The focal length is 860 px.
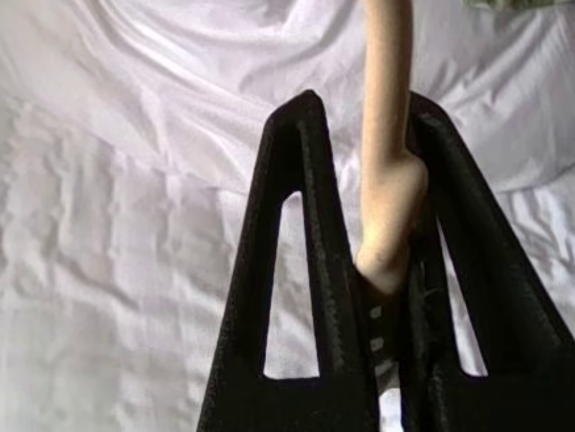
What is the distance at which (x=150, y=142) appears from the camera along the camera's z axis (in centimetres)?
104.3

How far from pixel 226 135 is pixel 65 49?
0.803 ft

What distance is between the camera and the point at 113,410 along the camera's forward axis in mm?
847

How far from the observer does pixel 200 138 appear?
3.325 ft

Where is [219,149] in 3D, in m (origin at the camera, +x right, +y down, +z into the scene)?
(-0.083, -0.081, 1.008)

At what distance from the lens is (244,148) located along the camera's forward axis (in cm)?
99.2

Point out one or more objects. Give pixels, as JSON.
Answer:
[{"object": "hanger", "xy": [384, 3]}]

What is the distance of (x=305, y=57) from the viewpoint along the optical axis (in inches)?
36.61

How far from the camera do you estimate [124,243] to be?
989 millimetres

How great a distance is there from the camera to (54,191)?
104.4 cm

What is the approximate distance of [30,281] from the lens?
0.953 meters

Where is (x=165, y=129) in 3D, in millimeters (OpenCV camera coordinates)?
(-150, -106, 1027)
